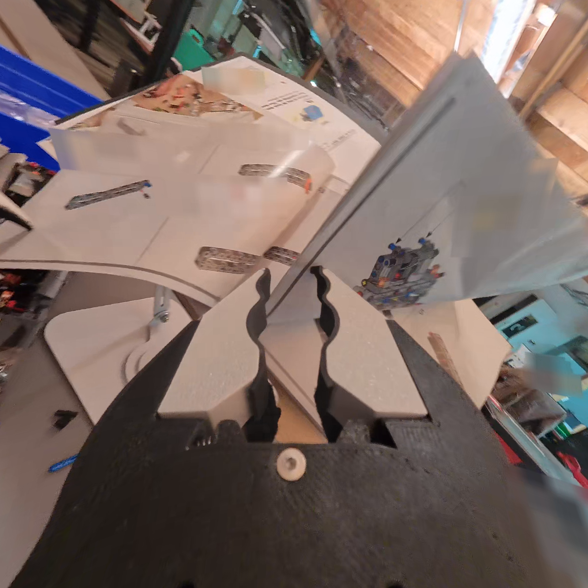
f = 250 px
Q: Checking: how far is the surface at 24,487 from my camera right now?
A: 192mm.
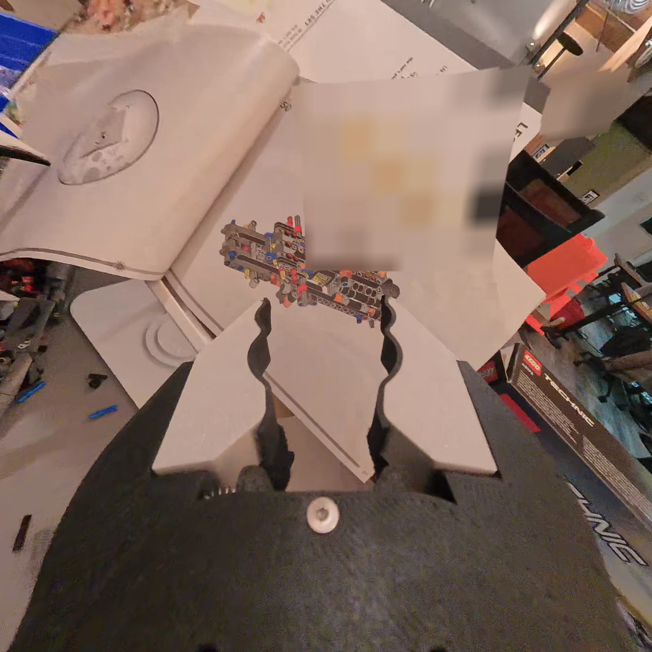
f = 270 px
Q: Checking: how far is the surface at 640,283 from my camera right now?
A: 3453mm.
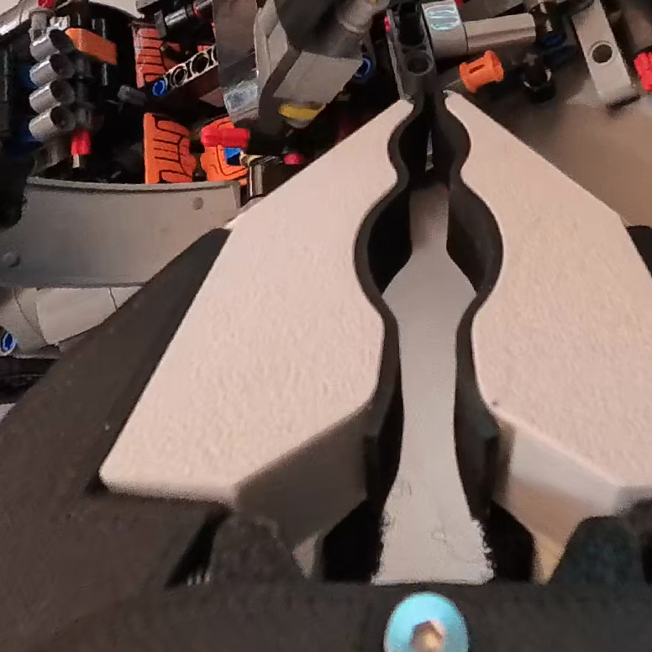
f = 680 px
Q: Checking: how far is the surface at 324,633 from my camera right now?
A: 57mm.
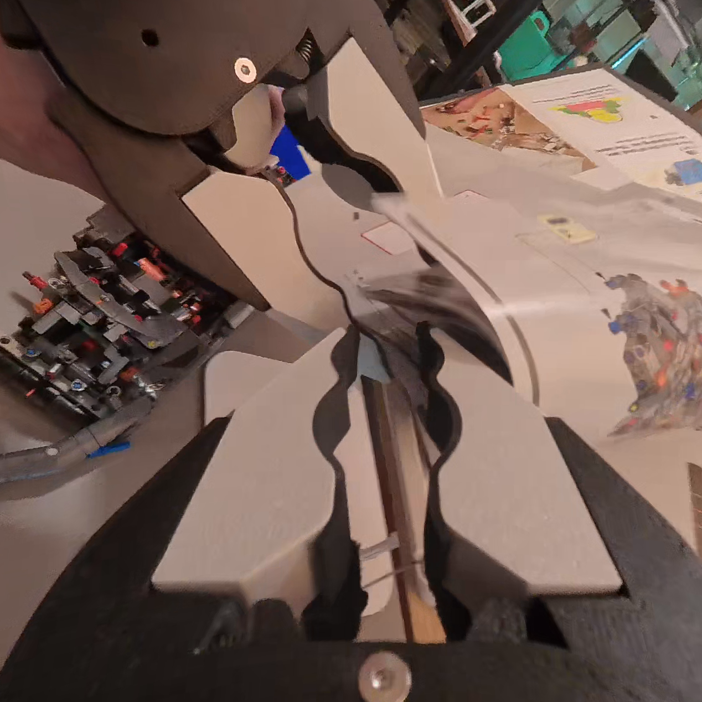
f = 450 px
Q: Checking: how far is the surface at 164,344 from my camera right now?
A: 308mm.
